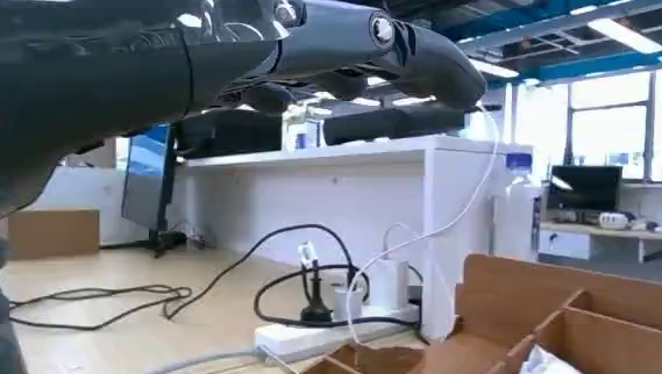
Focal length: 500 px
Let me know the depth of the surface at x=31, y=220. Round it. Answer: Close to 131 cm.
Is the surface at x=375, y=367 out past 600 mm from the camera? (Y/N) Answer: N.
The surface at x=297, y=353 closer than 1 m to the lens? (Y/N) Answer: Y.
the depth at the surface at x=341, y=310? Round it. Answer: It's roughly 62 cm from the lens.
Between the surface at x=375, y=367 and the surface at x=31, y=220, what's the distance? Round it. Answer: 127 cm or so.
